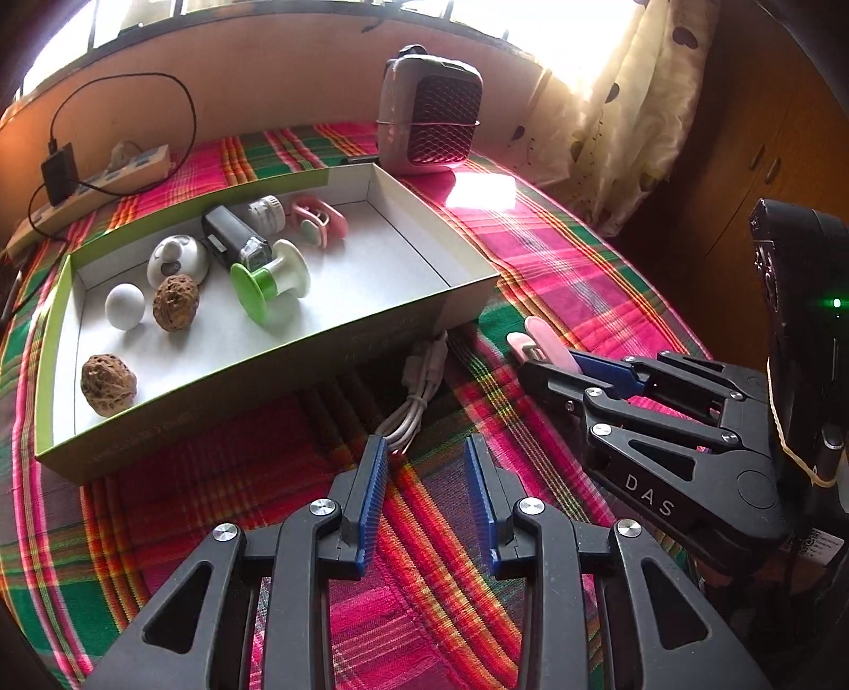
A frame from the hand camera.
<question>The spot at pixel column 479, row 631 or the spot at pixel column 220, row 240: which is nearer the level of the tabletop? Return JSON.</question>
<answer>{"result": "spot at pixel column 479, row 631"}</answer>
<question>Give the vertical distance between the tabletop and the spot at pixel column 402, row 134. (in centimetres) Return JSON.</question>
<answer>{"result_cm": 5.0}</answer>
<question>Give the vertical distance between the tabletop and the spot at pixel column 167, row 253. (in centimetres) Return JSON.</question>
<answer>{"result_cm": 2.6}</answer>
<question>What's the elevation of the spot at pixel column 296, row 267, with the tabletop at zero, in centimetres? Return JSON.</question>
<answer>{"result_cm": 2.7}</answer>
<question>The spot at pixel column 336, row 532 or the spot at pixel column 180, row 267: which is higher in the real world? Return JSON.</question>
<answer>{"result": "spot at pixel column 336, row 532"}</answer>
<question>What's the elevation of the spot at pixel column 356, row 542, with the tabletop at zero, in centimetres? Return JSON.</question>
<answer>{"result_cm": 4.5}</answer>
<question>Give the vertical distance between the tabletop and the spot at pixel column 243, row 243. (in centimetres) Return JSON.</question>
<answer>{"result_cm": 2.8}</answer>
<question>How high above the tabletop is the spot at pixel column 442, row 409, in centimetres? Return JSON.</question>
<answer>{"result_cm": 0.0}</answer>
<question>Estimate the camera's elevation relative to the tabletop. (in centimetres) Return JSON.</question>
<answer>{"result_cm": 12.9}</answer>
